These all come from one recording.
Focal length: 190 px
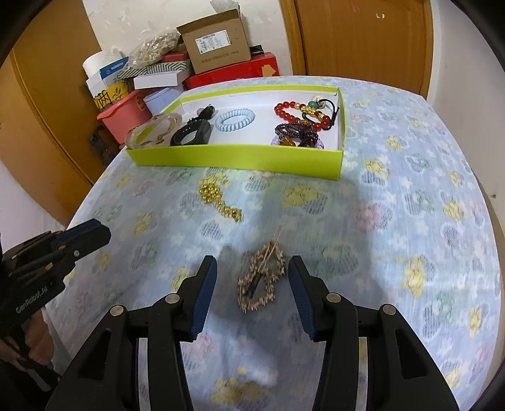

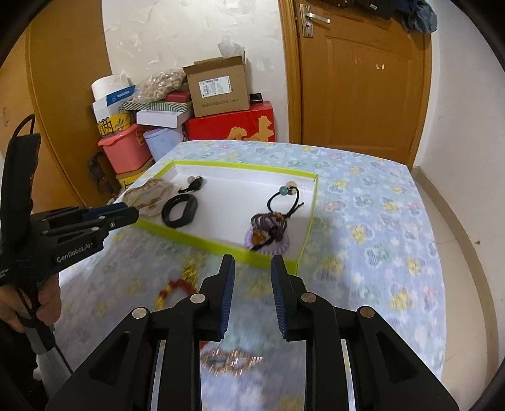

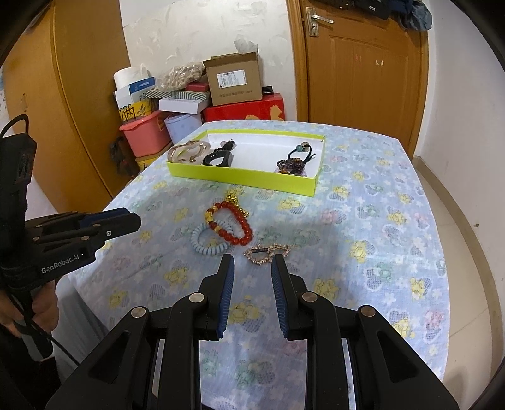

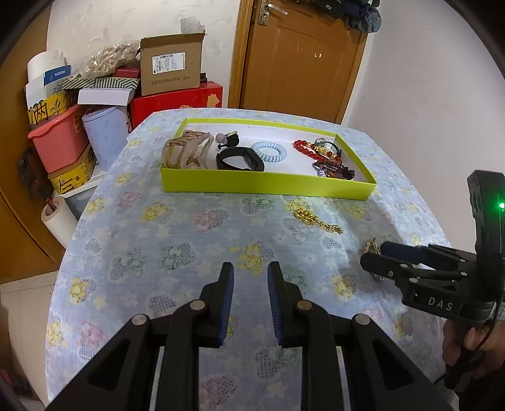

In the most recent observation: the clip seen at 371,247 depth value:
191 mm
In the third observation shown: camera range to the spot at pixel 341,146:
368 mm
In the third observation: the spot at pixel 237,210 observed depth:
264 mm
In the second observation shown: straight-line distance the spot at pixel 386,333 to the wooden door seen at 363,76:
1075 mm
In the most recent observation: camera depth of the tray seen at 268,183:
214 mm
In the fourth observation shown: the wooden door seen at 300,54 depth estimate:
760 mm
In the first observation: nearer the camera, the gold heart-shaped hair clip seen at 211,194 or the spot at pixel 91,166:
The gold heart-shaped hair clip seen at 211,194
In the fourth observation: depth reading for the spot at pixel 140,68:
480 mm
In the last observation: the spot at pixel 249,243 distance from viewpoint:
180 mm
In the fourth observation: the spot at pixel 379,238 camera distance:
204 mm
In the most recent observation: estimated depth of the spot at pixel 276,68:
795 mm
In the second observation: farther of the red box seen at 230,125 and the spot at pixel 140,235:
The red box seen at 230,125
